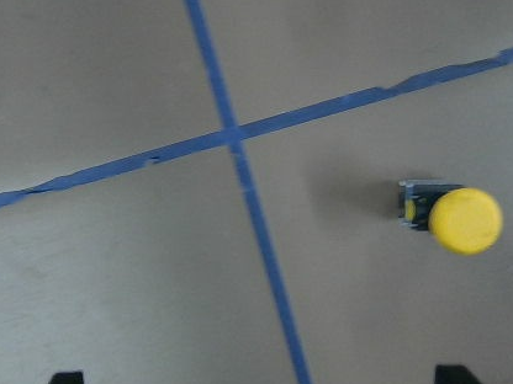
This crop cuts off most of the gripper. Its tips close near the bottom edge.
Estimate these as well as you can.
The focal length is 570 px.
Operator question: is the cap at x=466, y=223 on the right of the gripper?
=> yes
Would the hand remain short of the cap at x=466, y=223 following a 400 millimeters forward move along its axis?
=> no
